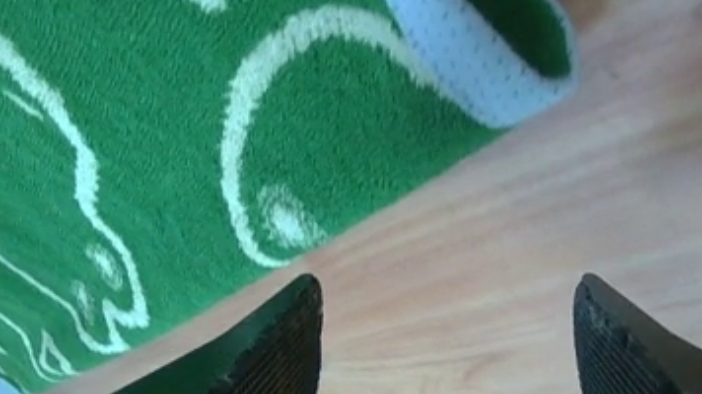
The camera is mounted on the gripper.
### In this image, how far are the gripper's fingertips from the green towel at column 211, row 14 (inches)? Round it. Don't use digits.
three inches

